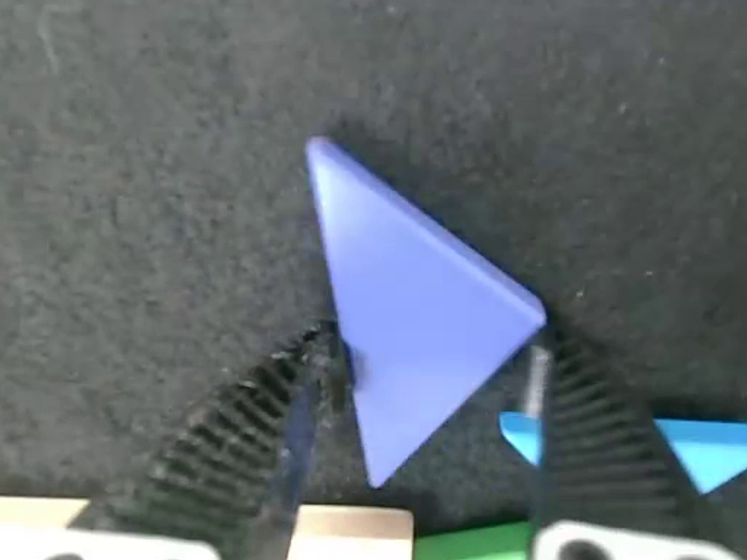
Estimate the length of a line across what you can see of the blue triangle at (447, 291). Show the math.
Actual span ≈ 3.1 cm
Opposite edges: (336, 313), (511, 279)
Span in the image = sqrt((511 - 336)^2 + (313 - 279)^2) = 178 px
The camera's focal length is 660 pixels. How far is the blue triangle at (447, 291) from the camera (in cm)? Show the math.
Distance = focal length * actual span / span in the image = 660 * 3.1 / 178 = 11.5 cm
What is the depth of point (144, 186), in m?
0.113
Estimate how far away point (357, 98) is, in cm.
10.5
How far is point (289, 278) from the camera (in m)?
0.118
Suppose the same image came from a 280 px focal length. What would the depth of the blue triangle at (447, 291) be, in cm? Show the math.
Distance = focal length * actual span / span in the image = 280 * 3.1 / 178 = 4.9 cm
